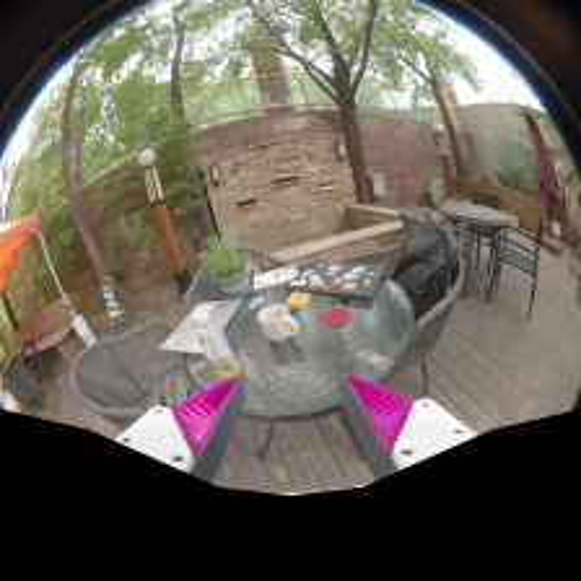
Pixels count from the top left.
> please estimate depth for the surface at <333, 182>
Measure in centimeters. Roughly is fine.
366 centimeters.
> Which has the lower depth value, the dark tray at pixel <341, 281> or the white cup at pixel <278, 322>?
The white cup.
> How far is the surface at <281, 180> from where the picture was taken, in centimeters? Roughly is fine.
346 centimeters.
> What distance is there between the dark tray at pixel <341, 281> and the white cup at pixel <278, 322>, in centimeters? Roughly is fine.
33 centimeters.
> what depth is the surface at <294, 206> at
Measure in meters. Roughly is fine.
3.69 meters.
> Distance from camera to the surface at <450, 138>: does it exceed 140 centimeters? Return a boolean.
True
